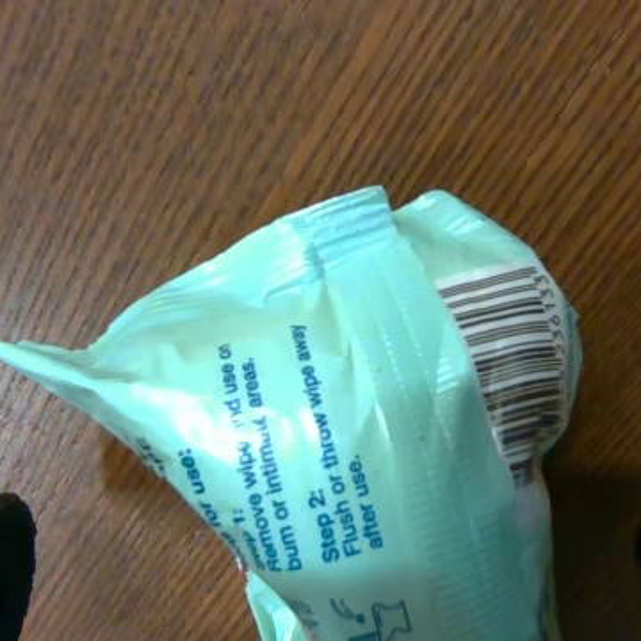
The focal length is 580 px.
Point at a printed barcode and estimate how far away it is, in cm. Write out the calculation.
Pixel: (504, 301)
Edge pixels: (491, 269), (555, 439)
Apparent size = √((555 − 491)² + (439 − 269)²) = 182 px
Real size ≈ 2.2 cm
Distance from the camera = focal length × real size ÷ apparent size = 580 × 2.2 ÷ 182 = 7.0 cm
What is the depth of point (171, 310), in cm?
7.4
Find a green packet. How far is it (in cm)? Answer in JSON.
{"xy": [333, 380], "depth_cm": 6.2}
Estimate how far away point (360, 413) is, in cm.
6.1
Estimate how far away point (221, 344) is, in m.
0.066
